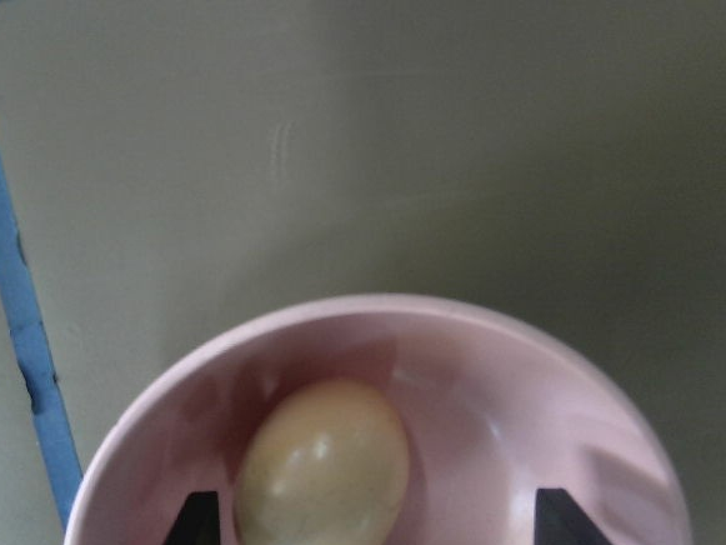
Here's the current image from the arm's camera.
Work out how far left or right the small pink bowl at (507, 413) is from the claw. Measure in metres. Just the number. Count right as positive.
Answer: +0.034
The egg within 0.069m of the fingers' ends?
Answer: yes
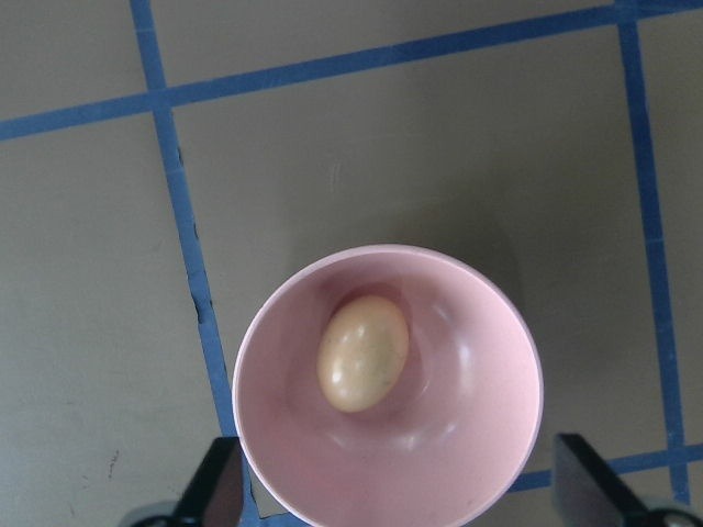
Work out how far left or right the small pink bowl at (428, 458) is from the claw. Measure in metres. Just the number. Use signs: + is right.
Answer: +0.025
The egg within 0.049m of the fingers' ends?
Answer: no
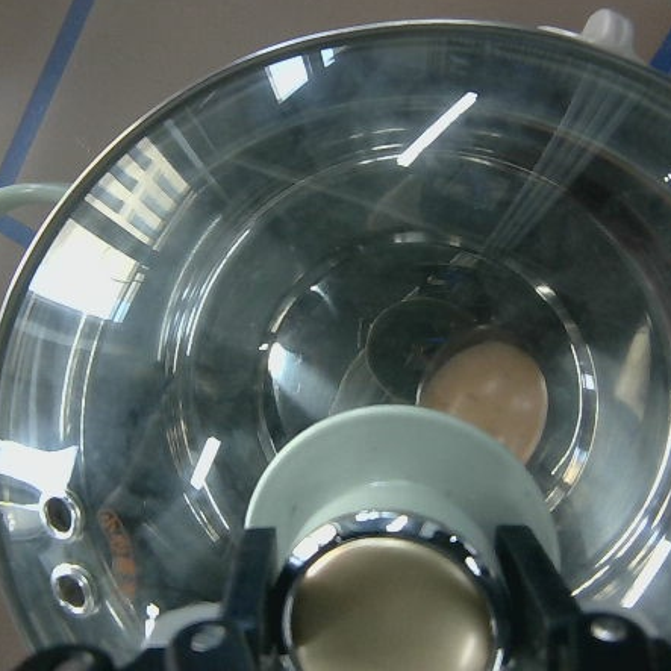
Work out how far left or right the tan egg at (491, 386) is from the claw. Measure in metres. Just the number. Use signs: + is right.
Answer: +0.048
